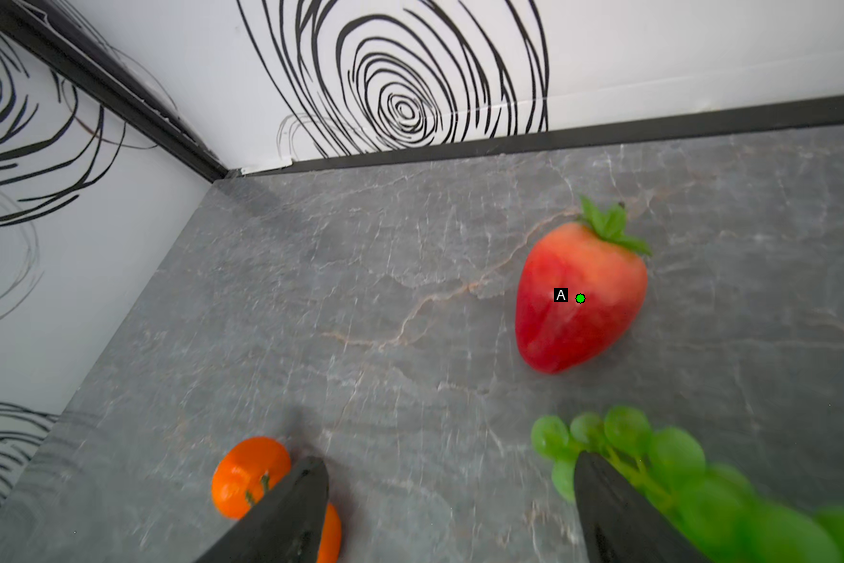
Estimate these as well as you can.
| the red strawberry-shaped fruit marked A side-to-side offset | 6.1cm to the right. |
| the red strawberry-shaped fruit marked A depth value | 14.6cm. |
